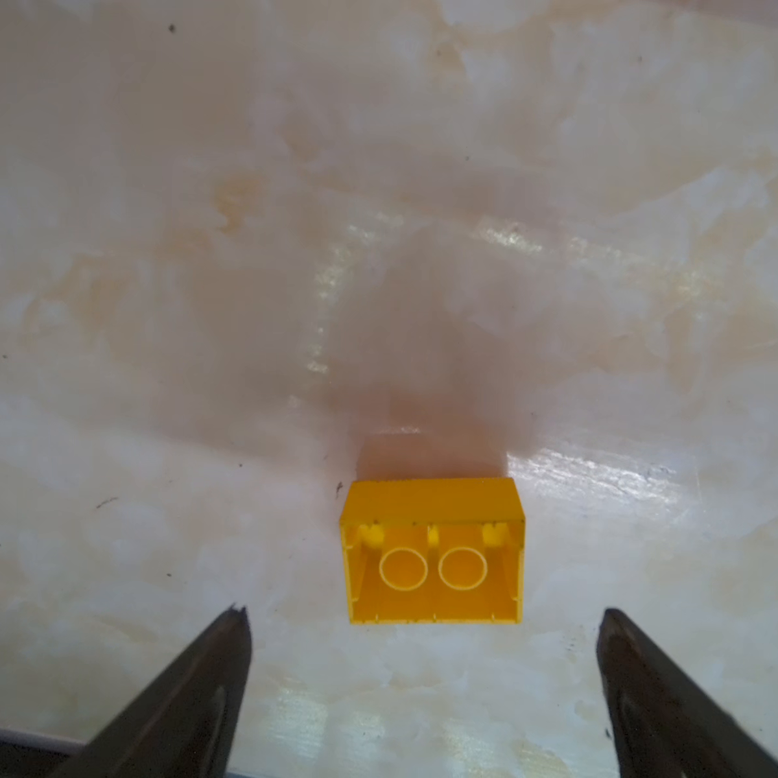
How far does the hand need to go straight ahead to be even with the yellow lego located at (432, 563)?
~23 millimetres.
